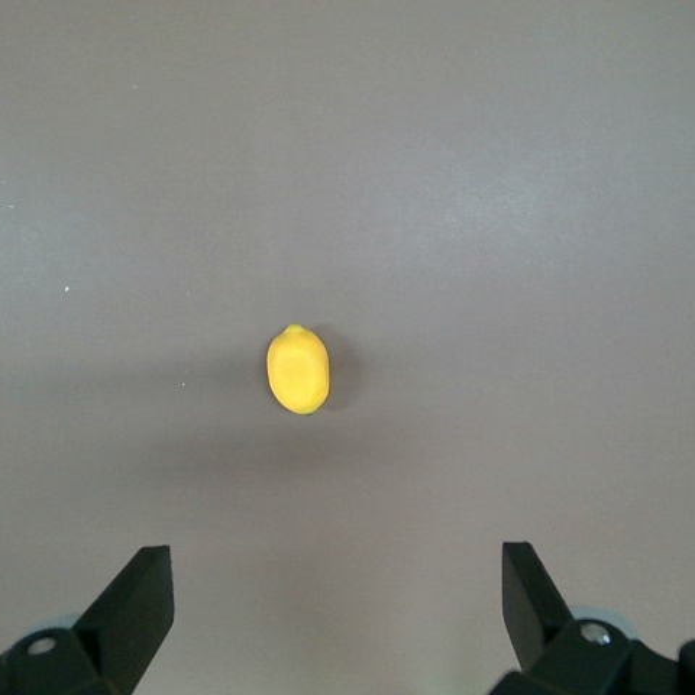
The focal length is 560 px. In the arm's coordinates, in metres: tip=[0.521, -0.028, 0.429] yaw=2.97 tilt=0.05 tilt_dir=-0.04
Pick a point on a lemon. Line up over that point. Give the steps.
Lemon: pixel (298, 358)
Where the gripper would land: (382, 355)
Gap right in the image ≈ -0.079 m
Gap up in the image ≈ 0.005 m
Image right, in the arm's axes = (cos(yaw), sin(yaw)) = (cos(2.97), sin(2.97)) = (-0.985, 0.171)
Image up, in the arm's axes = (-sin(yaw), cos(yaw)) = (-0.171, -0.985)
Move = gap right * image right + gap up * image up = -0.079 * (-0.985, 0.171) + 0.005 * (-0.171, -0.985) = (0.077, -0.018) m
Goal = tip + move = (0.521, -0.028) + (0.077, -0.018) = (0.598, -0.046) m
Distance to move = sqrt(0.077^2 + (-0.018)^2) = 0.079 m
Lined up before moving (within 0.02 m)? 0.079 >= 0.02, so no
